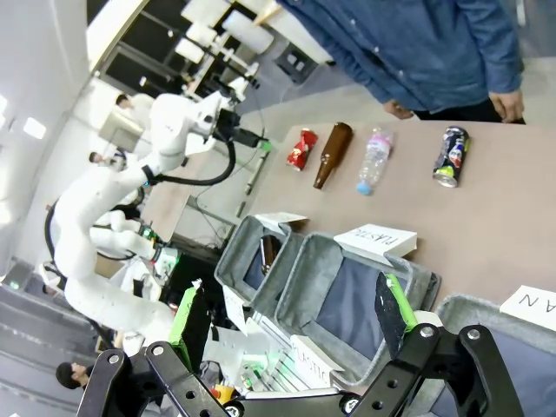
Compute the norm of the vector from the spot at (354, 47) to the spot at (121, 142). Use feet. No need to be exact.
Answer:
~17 ft
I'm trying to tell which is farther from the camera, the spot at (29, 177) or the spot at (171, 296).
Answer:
Probably the spot at (29, 177).
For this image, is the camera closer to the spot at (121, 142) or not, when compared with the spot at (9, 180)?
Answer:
no
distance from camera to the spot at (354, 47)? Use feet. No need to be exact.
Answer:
The camera is 2 ft from the spot at (354, 47).
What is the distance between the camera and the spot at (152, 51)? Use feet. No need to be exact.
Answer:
I'd say 16 ft.
